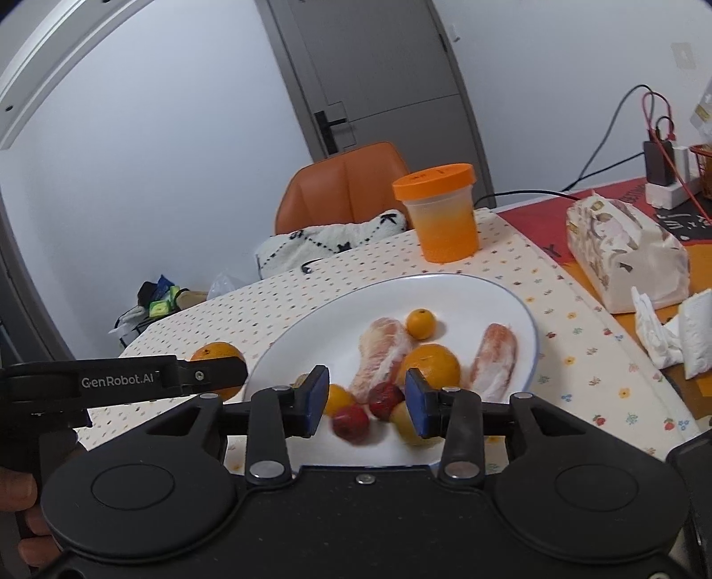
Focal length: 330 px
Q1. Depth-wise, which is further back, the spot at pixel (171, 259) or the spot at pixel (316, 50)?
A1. Of the spot at pixel (171, 259) and the spot at pixel (316, 50), the more remote from the camera is the spot at pixel (171, 259).

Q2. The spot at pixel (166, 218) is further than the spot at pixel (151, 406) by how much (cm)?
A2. From the camera, the spot at pixel (166, 218) is more distant than the spot at pixel (151, 406) by 135 cm.

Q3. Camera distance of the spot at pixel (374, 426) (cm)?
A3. The camera depth at the spot at pixel (374, 426) is 20 cm.

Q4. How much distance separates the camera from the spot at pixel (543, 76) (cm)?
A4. The distance between the lens and the spot at pixel (543, 76) is 79 cm.

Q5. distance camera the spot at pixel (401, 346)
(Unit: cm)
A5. The distance from the camera to the spot at pixel (401, 346) is 24 cm.

